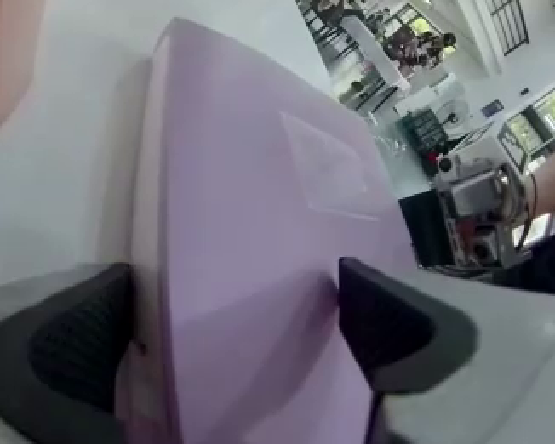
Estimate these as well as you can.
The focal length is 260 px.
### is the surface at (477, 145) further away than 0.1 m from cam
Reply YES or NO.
YES

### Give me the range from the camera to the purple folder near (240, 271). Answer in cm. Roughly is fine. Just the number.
8

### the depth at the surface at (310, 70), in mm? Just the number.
348

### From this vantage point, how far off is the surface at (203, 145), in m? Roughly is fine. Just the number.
0.09

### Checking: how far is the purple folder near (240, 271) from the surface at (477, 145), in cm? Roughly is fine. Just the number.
29

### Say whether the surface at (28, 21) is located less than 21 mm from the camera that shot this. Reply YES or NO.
NO

